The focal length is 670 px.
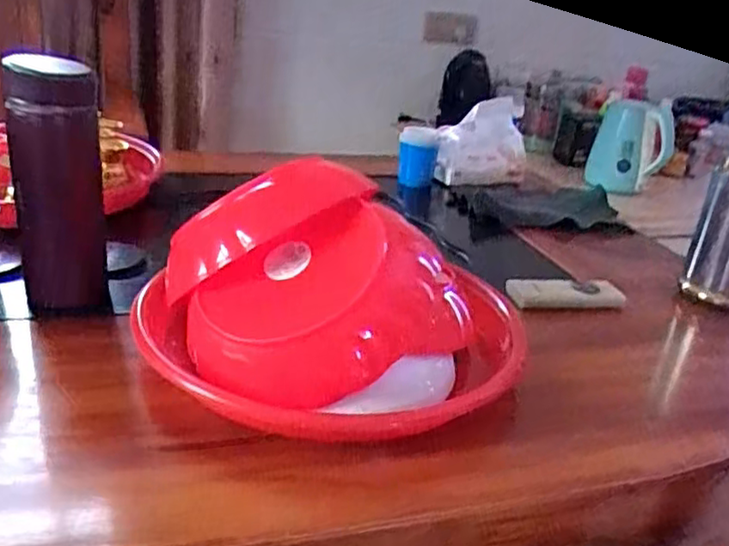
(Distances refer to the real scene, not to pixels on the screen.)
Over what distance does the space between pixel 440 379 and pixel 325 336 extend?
0.106m

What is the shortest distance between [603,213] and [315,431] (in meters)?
0.555

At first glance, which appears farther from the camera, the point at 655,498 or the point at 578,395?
the point at 578,395

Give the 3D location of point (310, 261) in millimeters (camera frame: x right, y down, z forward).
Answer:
(-35, -8, 443)

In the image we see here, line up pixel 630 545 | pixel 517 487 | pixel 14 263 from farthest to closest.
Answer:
pixel 14 263
pixel 630 545
pixel 517 487

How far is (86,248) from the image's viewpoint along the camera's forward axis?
0.656m

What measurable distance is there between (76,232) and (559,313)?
0.457 meters

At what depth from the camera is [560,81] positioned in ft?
5.344

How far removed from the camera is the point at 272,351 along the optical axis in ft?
1.374

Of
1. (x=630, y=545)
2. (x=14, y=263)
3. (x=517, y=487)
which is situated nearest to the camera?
(x=517, y=487)

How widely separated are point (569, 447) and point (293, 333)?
0.195 metres

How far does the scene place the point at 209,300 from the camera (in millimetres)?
452

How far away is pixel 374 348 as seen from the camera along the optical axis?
17.72 inches

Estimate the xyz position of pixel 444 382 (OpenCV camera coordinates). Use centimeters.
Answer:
(5.7, 7.9, 48.4)

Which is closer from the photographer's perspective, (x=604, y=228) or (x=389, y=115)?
(x=604, y=228)

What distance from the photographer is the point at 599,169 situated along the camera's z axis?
1451mm

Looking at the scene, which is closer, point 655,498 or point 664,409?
point 655,498

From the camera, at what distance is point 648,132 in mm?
1389

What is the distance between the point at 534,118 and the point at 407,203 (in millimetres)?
875

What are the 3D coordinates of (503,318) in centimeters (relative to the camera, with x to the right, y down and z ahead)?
(10.3, 3.3, 49.8)

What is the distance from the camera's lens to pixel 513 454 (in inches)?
16.86

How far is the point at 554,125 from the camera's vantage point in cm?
164.5

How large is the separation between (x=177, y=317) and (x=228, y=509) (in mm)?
215
